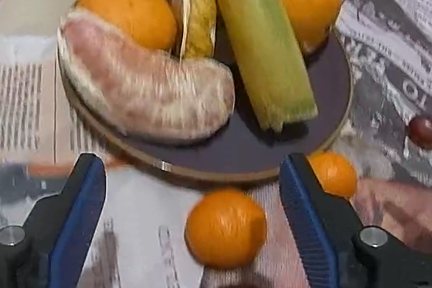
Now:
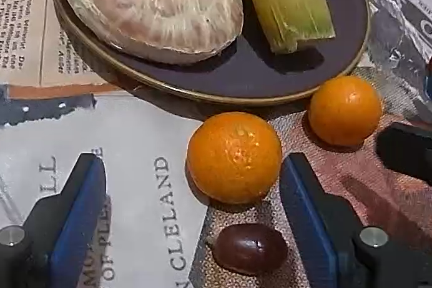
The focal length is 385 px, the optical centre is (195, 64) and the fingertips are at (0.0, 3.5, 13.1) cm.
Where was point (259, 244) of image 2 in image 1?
out of view
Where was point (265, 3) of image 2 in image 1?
[253, 85]
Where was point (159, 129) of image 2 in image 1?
[161, 202]
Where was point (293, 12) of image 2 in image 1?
[279, 95]
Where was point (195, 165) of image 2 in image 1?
[193, 237]
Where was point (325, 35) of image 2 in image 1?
[308, 114]
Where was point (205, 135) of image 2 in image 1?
[201, 213]
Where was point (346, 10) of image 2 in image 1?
[329, 85]
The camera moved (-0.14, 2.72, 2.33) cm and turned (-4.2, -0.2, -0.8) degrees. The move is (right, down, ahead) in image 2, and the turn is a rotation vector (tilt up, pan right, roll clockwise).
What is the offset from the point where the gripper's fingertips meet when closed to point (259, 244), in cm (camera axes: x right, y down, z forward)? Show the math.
Match in image 1: out of view, so can't triangulate
Estimated depth: about 12.7 cm
Right of the camera: about 2.3 cm
Down from the camera: about 6.5 cm
From the fingertips = (right, down, depth) - fingertips = (2.3, 6.5, 12.7) - (0.0, 3.5, 13.1) = (2.3, 3.0, -0.4) cm
Between the fingers? no
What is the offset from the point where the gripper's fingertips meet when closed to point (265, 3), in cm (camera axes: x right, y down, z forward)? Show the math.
Match in image 1: (253, 85)
Lens distortion: small
With the camera's turn undone = (253, 85) rotated by (4.2, 0.2, 0.8) degrees = (254, 58)
Shift in y = 58 - 3 = 55 px
Pixels from centre = 58 - 64 = -6 px
Depth = (focal length * move down - pixels from centre * move ahead) / shift = (385 * 2.72 - (-6) * 2.33) / 55 = (1047.2 - (-13.98)) / 55 = 1061.18 / 55 = 19.3 cm
Right of the camera = (x - centre x) * depth / focal length = (265 - 195) * 19.3 / 385 = 3.5 cm
Down from the camera = (y - centre y) * depth / focal length = (3 - 64) * 19.3 / 385 = -3.1 cm
From the fingertips = (right, down, depth) - fingertips = (3.5, -3.1, 19.3) - (0.0, 3.5, 13.1) = (3.5, -6.6, 6.2) cm
Between the fingers? no
